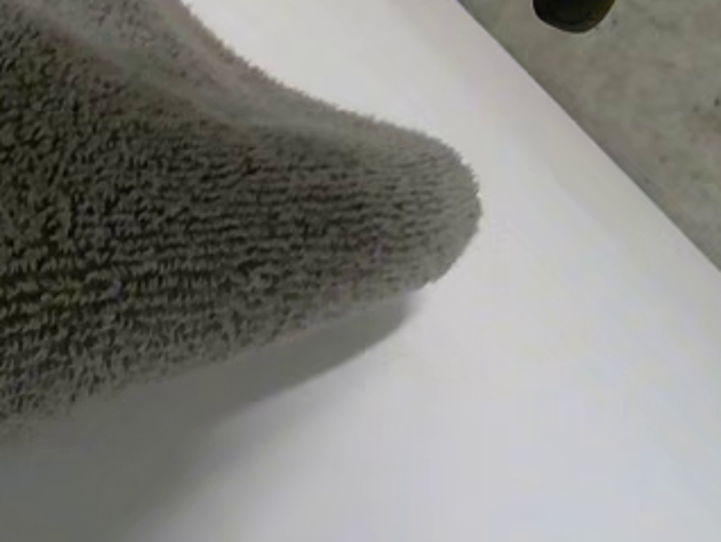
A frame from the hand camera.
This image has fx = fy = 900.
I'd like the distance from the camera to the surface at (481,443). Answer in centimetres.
I'd say 27.1 cm.
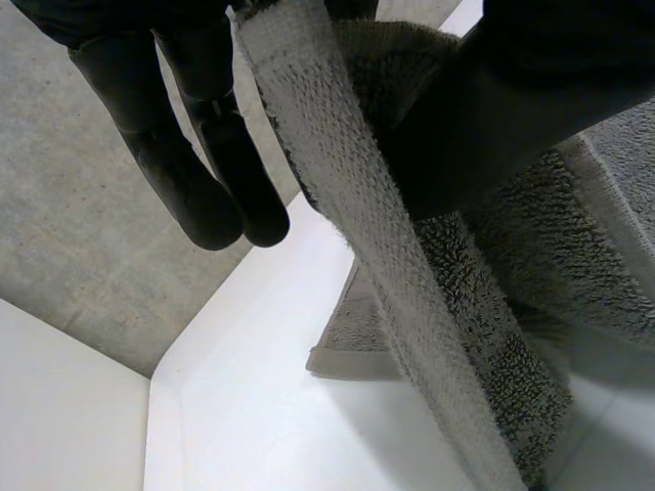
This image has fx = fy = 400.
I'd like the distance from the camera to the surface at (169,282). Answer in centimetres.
I'd say 61.0 cm.
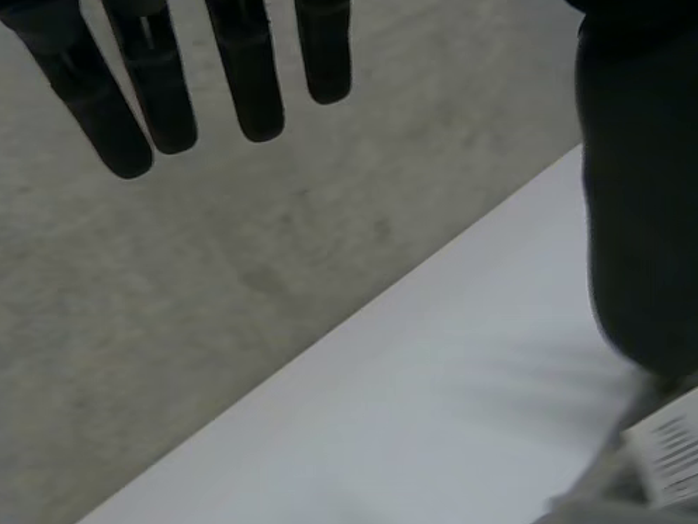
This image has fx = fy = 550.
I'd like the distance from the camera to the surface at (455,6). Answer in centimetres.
I'd say 82.7 cm.
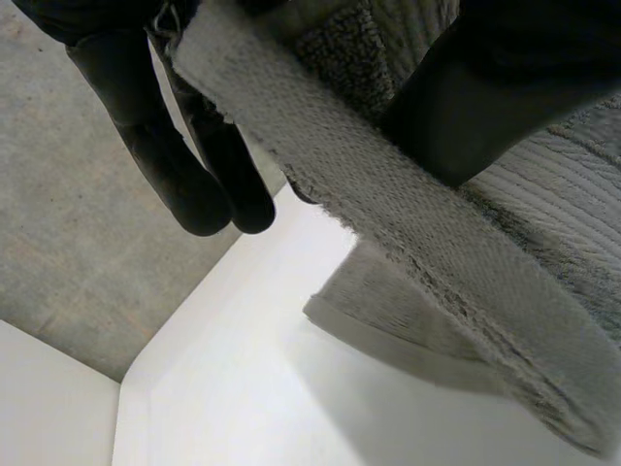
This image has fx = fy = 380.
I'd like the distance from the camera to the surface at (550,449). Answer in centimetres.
I'd say 15.0 cm.
